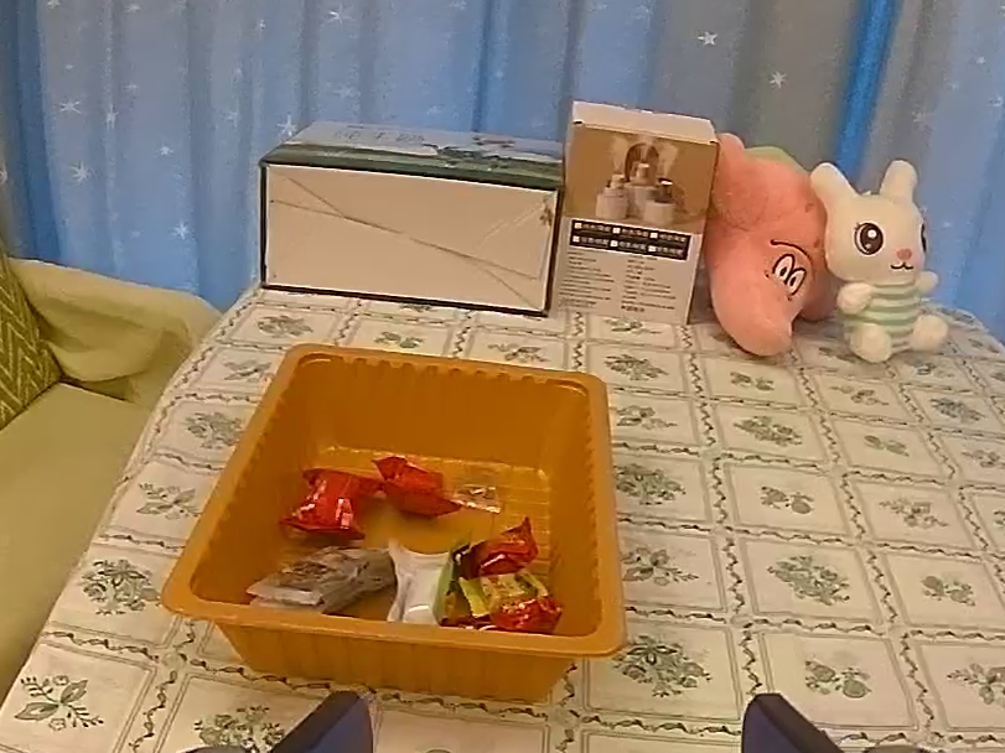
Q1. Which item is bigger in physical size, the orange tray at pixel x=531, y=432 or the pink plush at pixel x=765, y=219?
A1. orange tray

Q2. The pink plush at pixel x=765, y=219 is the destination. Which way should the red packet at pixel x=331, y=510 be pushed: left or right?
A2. right

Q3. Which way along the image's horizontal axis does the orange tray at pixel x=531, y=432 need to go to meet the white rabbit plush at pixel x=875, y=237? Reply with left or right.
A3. right

